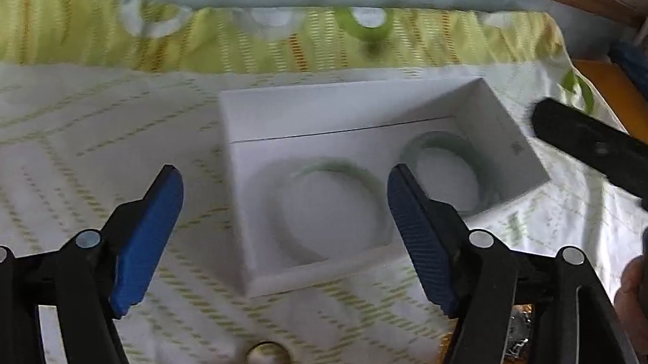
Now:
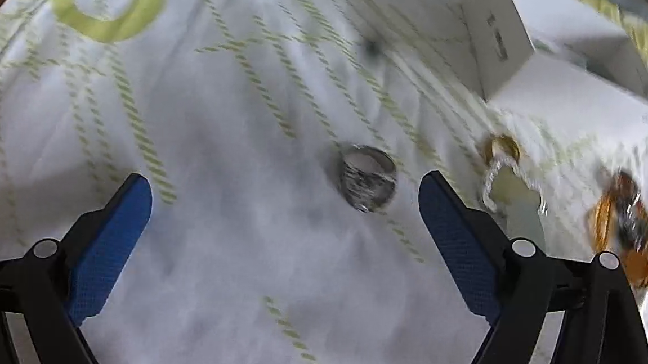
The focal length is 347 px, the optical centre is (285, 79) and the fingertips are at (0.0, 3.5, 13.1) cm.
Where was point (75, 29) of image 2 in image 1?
out of view
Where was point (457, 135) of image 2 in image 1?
[202, 358]
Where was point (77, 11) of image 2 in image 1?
out of view
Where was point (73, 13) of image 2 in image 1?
out of view
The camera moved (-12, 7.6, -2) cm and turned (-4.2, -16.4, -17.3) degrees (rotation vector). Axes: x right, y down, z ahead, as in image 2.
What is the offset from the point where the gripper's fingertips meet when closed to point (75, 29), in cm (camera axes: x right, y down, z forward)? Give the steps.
Match in image 1: out of view, so can't triangulate
Depth ≈ 14.1 cm
Right of the camera ≈ -9.9 cm
Down from the camera ≈ -2.4 cm
Offset = (right, down, depth) - fingertips = (-9.9, -2.4, 14.1) - (0.0, 3.5, 13.1) = (-9.9, -5.9, 1.0) cm
Would closing now pinch that exact spot? no
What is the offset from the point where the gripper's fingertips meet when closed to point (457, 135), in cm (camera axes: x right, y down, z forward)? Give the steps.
Match in image 1: (202, 358)
Lens distortion: too large to triangulate
Depth ≈ 15.4 cm
Right of the camera ≈ 8.5 cm
Down from the camera ≈ 2.8 cm
Offset = (right, down, depth) - fingertips = (8.5, 2.8, 15.4) - (0.0, 3.5, 13.1) = (8.5, -0.7, 2.3) cm
Would closing now pinch that exact spot? no
